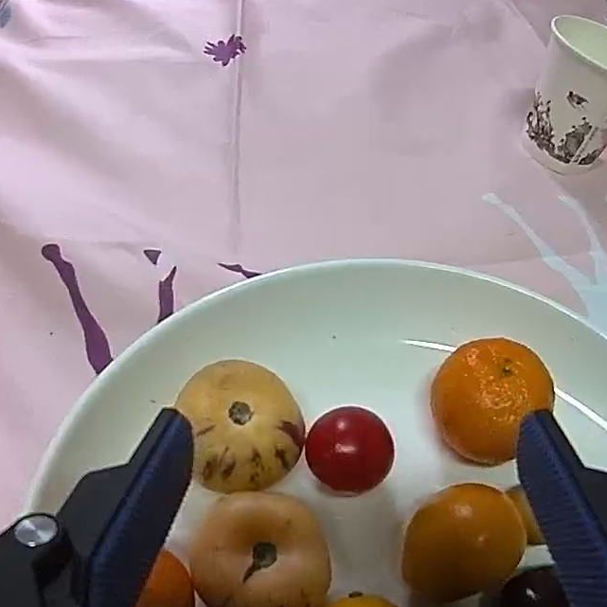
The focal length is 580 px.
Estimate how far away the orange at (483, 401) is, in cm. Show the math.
Real size ≈ 4.6 cm
Edge pixels: (448, 448), (527, 346)
Size in the image = sqrt((527 - 448)^2 + (448 - 346)^2) = 129 px
Distance from the camera = focal length * real size / size in the image = 580 * 4.6 / 129 = 20.7 cm
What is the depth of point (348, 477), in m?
0.182
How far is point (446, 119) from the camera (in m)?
0.365
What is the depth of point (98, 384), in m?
0.179
